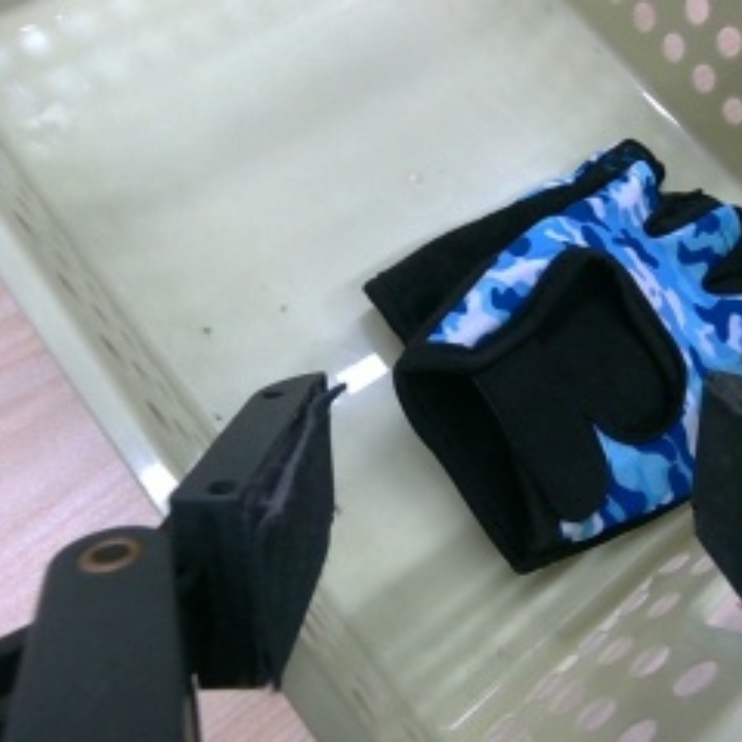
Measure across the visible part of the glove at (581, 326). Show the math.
Physical size ≈ 9.8 cm
Opposite edges: (517, 205), (676, 506)
Size in the image = √((676 − 517)² + (506 − 205)²) = 340 px
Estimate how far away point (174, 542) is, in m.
0.068
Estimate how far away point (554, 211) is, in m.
0.202
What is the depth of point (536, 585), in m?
0.185
